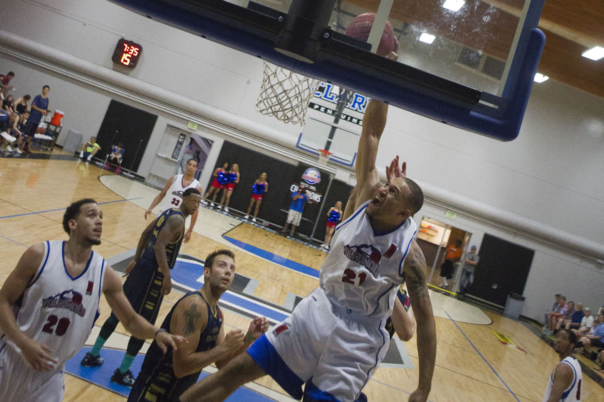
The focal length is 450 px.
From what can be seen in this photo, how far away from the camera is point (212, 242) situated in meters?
10.4

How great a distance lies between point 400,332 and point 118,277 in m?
1.90

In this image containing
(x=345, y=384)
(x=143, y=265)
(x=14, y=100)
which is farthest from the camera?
(x=14, y=100)

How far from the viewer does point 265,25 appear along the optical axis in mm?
2250

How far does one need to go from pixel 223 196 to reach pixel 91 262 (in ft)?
47.4

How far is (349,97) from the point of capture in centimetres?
1043

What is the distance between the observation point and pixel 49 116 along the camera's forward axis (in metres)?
17.7

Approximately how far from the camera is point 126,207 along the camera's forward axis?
1099 centimetres

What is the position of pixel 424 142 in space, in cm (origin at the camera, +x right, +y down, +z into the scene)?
(464, -222, 1694)

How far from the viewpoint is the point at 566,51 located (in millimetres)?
11797

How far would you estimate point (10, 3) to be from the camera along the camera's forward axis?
708 inches

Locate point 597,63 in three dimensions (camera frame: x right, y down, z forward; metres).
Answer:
(8.19, -3.81, 12.34)

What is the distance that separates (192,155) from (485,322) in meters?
11.9

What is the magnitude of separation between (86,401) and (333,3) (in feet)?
10.9

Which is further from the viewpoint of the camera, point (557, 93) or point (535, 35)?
point (557, 93)

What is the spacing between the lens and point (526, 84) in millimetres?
2430

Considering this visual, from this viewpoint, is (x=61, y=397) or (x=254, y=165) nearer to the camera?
(x=61, y=397)

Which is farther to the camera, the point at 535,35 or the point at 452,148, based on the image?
the point at 452,148

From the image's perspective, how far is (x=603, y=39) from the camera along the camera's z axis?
34.1ft

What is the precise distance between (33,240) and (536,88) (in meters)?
16.9

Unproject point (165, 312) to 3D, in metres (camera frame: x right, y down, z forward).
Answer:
(-1.75, 1.43, 5.72)

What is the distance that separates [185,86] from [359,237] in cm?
1666

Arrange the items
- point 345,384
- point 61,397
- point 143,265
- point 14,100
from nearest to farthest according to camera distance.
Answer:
point 345,384 → point 61,397 → point 143,265 → point 14,100
